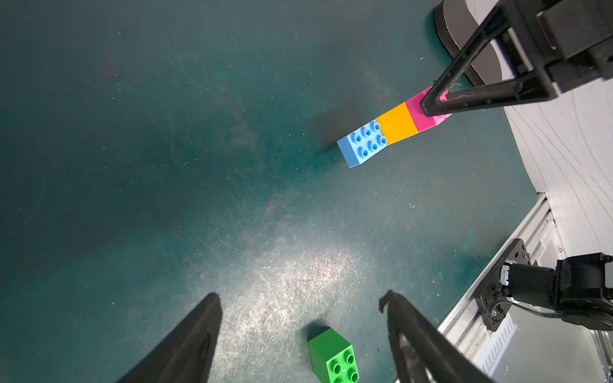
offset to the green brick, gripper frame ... 3 centimetres right, 13 centimetres down, 5 centimetres forward
